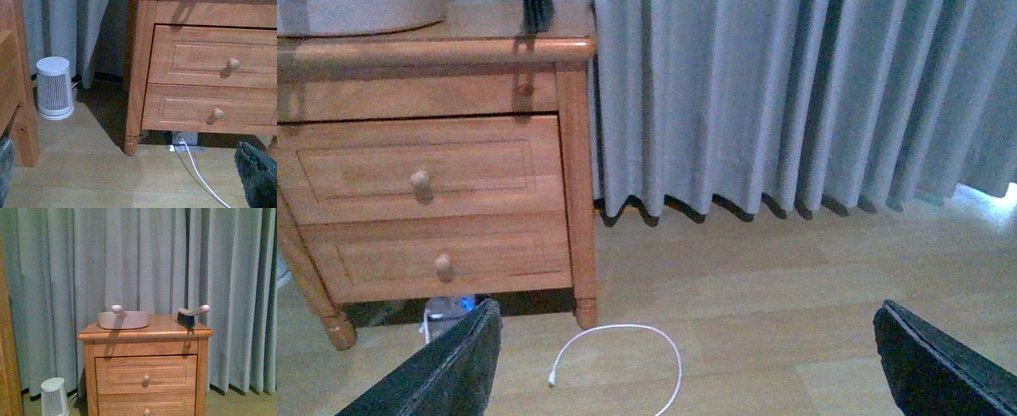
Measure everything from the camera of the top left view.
**Question:** how big is the small white ribbed appliance @ 54,88 lengthwise
Use cm. Leave out the unit.
**Answer:** 22.6

**Question:** Check whether the width of the small white ribbed appliance @ 54,88 is under 6 cm.
**Answer:** no

**Question:** the depth at the small white ribbed appliance @ 54,88? Use cm. Leave out the unit.
**Answer:** 94.5

